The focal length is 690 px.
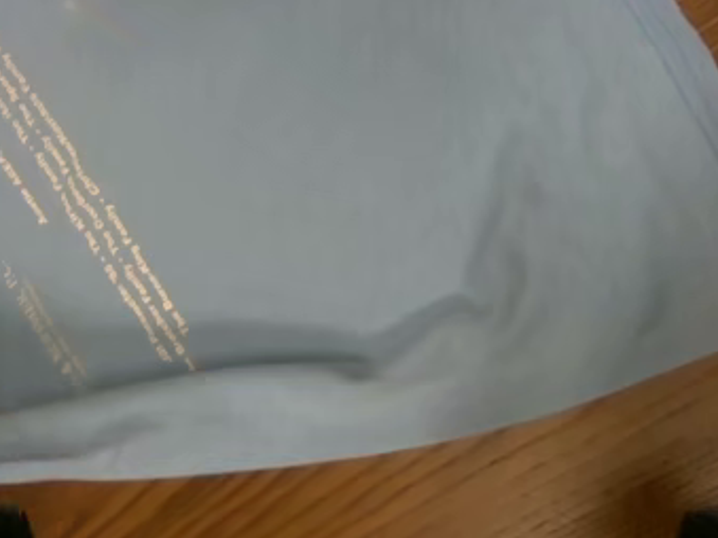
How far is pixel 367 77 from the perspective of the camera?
290 mm

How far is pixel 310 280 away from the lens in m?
0.308

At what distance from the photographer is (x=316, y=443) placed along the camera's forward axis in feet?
1.041

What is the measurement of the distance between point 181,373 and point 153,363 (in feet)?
0.051

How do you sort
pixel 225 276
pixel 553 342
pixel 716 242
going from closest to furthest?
pixel 716 242 < pixel 553 342 < pixel 225 276

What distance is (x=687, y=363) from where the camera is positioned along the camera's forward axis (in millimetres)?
270

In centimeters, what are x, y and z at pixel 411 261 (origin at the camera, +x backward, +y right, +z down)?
(-29.5, 2.3, -0.3)

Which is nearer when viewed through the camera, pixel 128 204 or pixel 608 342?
pixel 608 342

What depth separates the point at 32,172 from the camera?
0.339m

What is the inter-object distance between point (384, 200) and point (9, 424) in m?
0.238

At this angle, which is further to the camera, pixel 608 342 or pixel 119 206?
pixel 119 206

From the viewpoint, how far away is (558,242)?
278 millimetres

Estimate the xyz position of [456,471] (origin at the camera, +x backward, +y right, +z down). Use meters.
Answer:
(-0.301, 0.043, 0.089)

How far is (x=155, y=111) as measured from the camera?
1.041ft

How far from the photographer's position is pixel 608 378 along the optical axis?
0.279m

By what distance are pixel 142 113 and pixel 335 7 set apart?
4.02 inches

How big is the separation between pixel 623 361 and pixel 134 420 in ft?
0.763

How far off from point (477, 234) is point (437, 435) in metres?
0.090

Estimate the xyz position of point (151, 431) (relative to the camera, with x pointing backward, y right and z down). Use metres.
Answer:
(-0.340, -0.104, 0.081)

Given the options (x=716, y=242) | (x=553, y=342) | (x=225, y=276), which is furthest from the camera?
(x=225, y=276)

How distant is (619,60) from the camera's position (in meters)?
0.264

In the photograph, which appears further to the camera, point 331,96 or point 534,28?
point 331,96

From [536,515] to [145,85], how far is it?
0.260 metres
